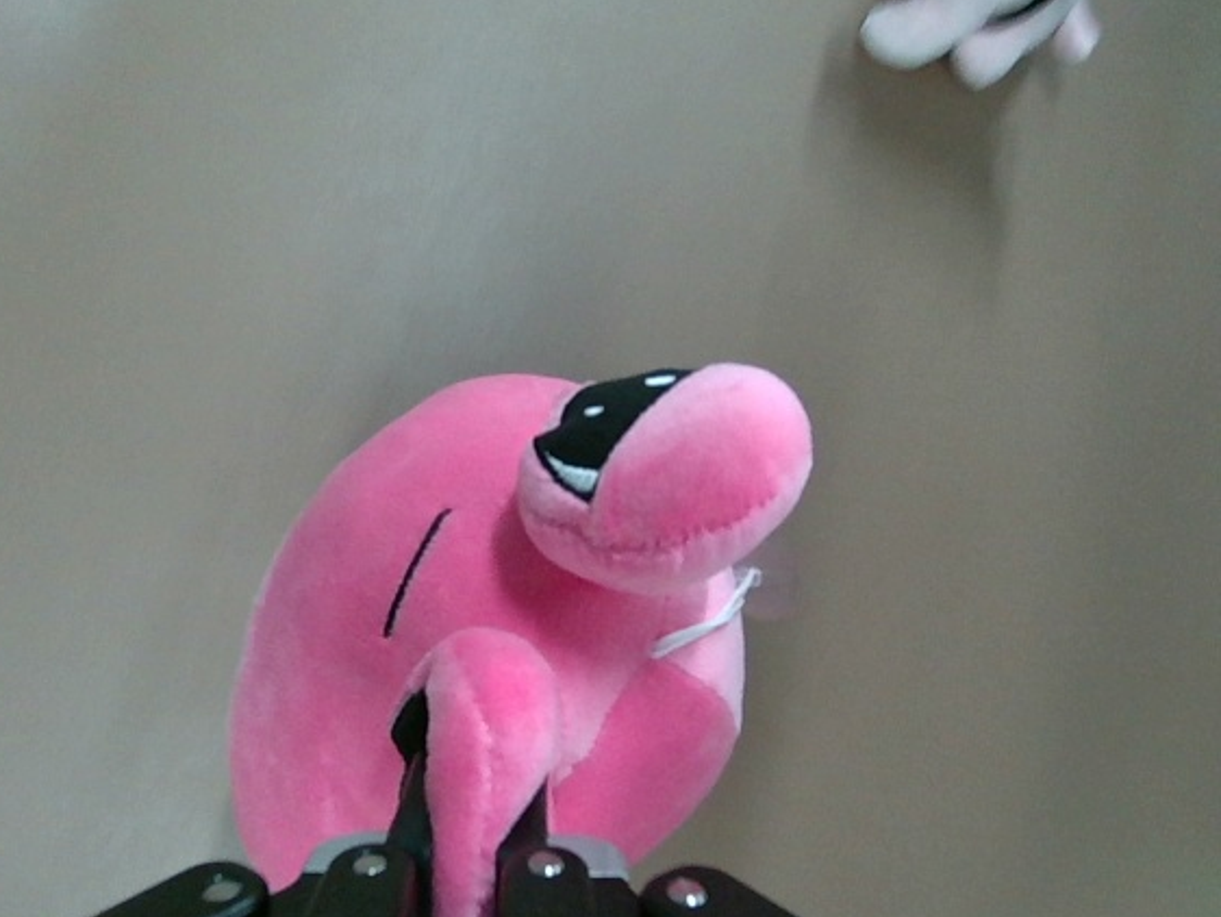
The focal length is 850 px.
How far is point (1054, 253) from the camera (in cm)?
50.2
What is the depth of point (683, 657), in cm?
18.7
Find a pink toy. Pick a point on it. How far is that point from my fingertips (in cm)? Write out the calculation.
Where the fingertips would meet: at (479, 836), depth: about 16.4 cm
Pink toy: at (518, 557), depth: about 17.5 cm
Forward = object depth - fingertip depth = 17.5 - 16.4 = 1.1 cm
Right of the fingertips: about 0.7 cm
Down from the fingertips: about -5.4 cm
Distance = sqrt(forward^2 + right^2 + down^2) = sqrt(1.1^2 + 0.7^2 + (-5.4)^2) = 5.6 cm
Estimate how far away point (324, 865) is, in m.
0.121
